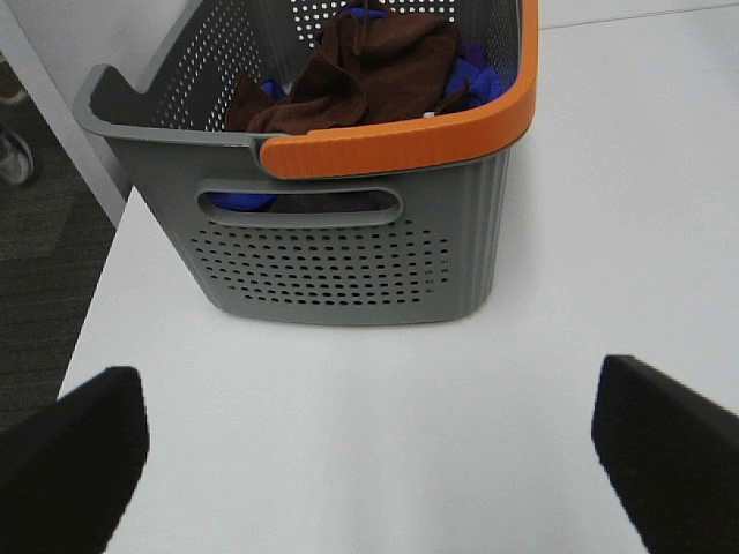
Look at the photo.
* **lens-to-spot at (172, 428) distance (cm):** 39.9
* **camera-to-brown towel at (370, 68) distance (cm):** 54.1
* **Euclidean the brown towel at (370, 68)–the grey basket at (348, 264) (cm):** 25.1
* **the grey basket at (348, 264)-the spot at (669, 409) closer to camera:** spot at (669, 409)
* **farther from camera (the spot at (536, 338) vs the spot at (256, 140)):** spot at (536, 338)
